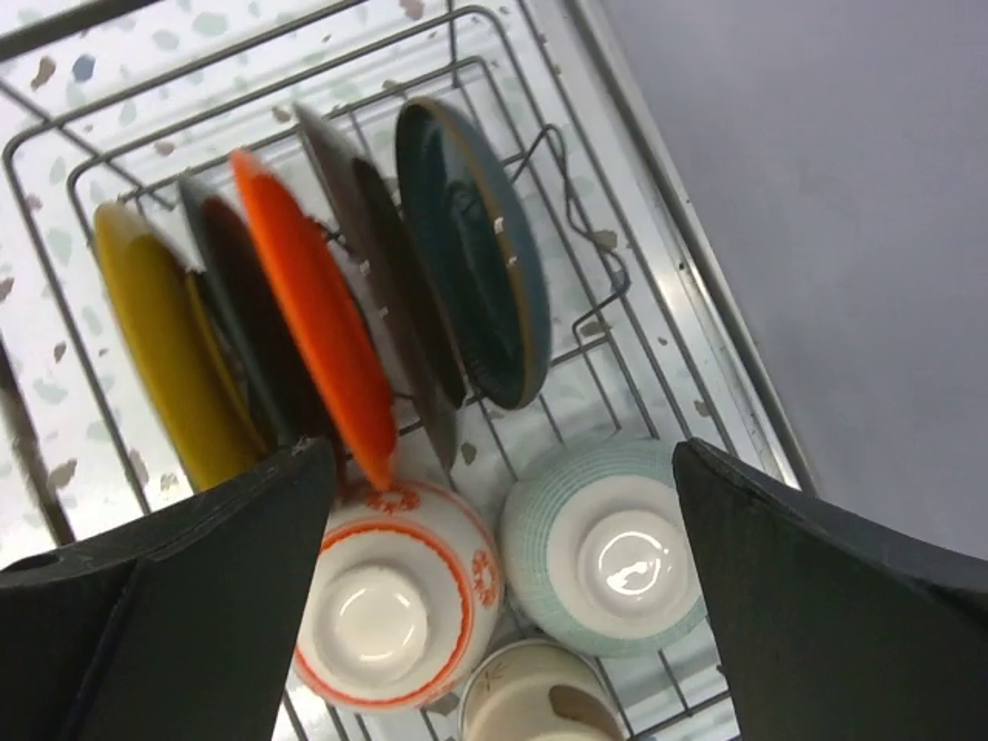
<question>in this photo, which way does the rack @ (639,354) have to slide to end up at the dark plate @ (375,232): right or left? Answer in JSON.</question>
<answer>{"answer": "left"}</answer>
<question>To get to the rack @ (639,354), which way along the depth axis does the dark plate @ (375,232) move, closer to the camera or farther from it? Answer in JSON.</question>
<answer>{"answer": "farther"}</answer>
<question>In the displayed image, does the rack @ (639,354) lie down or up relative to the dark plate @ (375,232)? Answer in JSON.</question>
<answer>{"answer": "down"}</answer>
